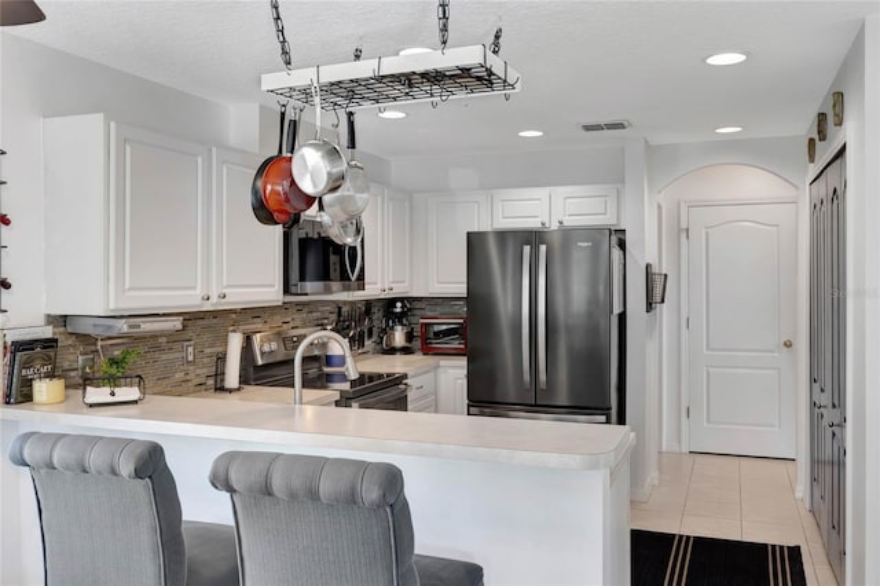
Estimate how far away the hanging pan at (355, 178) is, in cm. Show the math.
Edges: (354, 114), (325, 214)
True size ≈ 32.0 cm
Size in the image = sqrt((354 - 325)^2 + (214 - 114)^2) = 104 px
Focal length ≈ 760 px
Distance from the camera = focal length * true size / size in the image = 760 * 32.0 / 104 = 233.8 cm
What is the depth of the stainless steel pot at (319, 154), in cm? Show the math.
Edges: (312, 87), (346, 177)
True size ≈ 27.9 cm
Size in the image = sqrt((346 - 312)^2 + (177 - 87)^2) = 96 px
Distance from the camera = focal length * true size / size in the image = 760 * 27.9 / 96 = 220.9 cm
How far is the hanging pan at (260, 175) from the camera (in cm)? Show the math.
Edges: (281, 105), (283, 225)
True size ≈ 37.5 cm
Size in the image = sqrt((283 - 281)^2 + (225 - 105)^2) = 120 px
Distance from the camera = focal length * true size / size in the image = 760 * 37.5 / 120 = 237.5 cm
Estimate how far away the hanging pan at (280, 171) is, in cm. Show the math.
Edges: (287, 121), (306, 211)
True size ≈ 28.7 cm
Size in the image = sqrt((306 - 287)^2 + (211 - 121)^2) = 92 px
Distance from the camera = focal length * true size / size in the image = 760 * 28.7 / 92 = 237.1 cm
